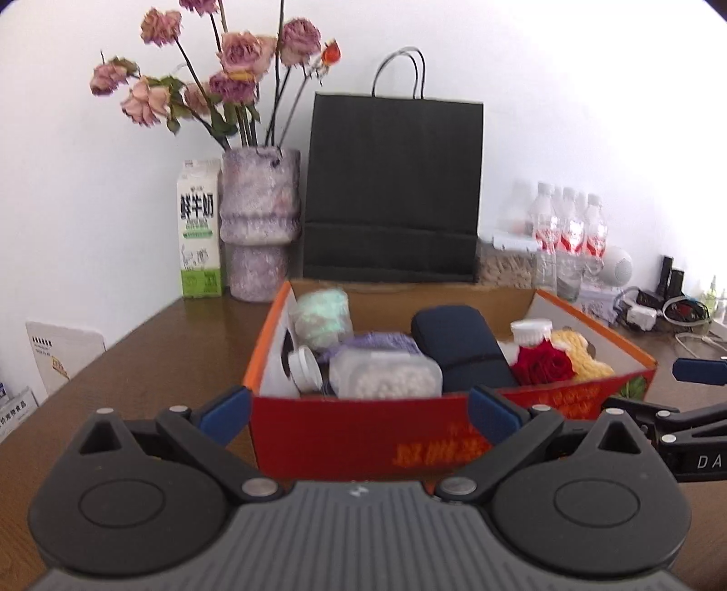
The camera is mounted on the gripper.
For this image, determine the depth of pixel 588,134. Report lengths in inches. That's 20.2 inches.
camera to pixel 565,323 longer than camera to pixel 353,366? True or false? True
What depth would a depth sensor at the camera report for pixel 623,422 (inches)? 2.8 inches.
